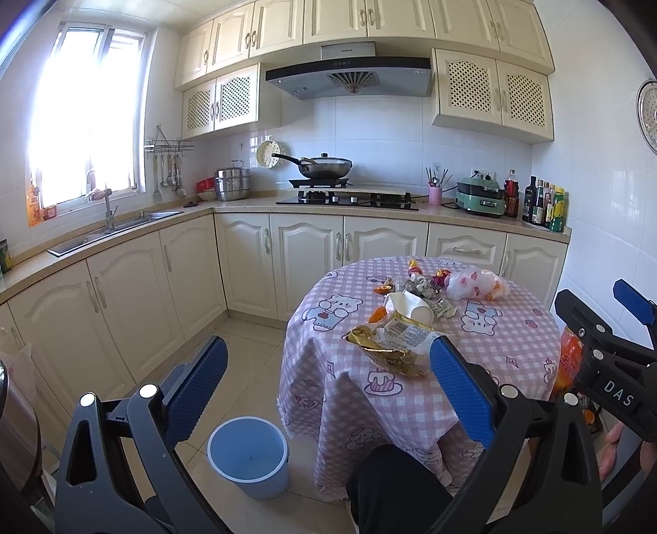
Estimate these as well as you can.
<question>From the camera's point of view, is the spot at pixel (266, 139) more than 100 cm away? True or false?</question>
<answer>true</answer>
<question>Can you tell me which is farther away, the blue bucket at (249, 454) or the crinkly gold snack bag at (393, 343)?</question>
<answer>blue bucket</answer>
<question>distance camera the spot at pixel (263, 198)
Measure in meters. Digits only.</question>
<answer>1.729</answer>
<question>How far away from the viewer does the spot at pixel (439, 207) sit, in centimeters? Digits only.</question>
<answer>130.3</answer>
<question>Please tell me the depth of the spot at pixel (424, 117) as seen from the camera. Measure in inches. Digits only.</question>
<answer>53.5</answer>
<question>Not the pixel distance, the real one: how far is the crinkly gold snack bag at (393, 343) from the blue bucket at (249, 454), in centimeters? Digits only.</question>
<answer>77.6</answer>
